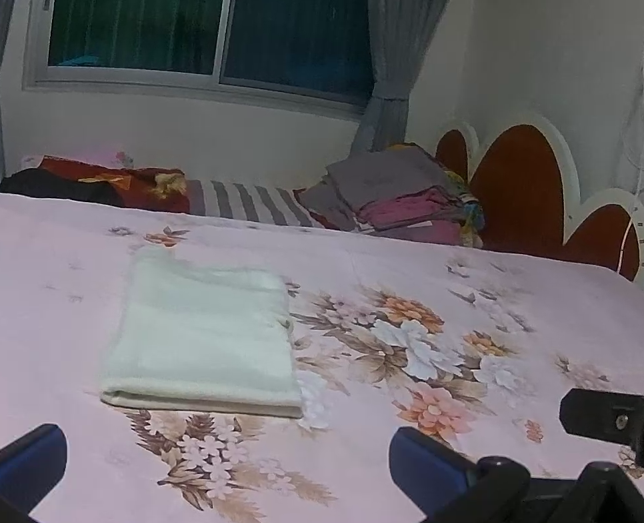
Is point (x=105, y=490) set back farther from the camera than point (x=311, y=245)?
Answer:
Nope.
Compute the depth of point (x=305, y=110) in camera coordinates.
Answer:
2.31 metres.
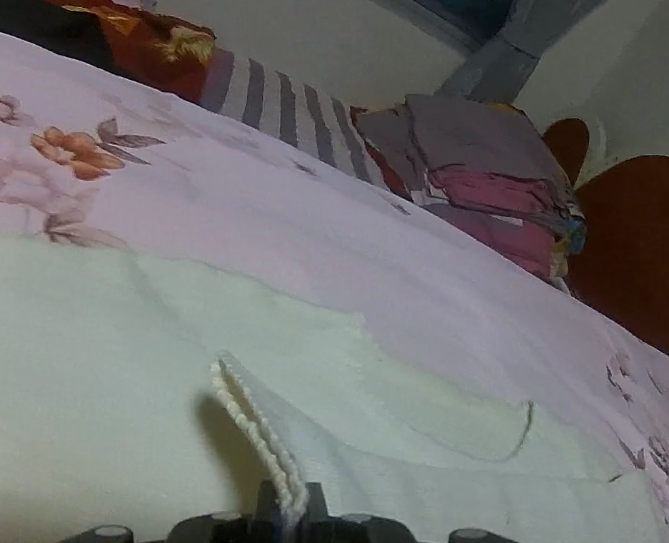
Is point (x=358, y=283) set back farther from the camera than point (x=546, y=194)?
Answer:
Nope.
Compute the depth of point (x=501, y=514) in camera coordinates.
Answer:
0.25 metres.
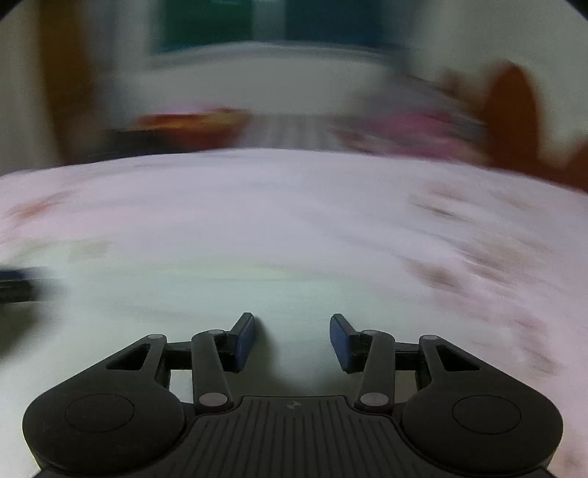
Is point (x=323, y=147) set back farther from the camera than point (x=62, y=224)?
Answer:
Yep.
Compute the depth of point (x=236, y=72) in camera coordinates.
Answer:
1.43 metres.
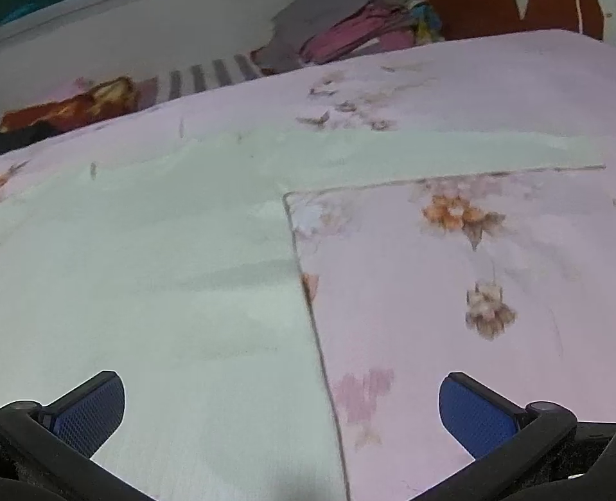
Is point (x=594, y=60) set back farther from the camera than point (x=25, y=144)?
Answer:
Nope.
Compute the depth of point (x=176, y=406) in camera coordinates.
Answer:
0.31 metres.
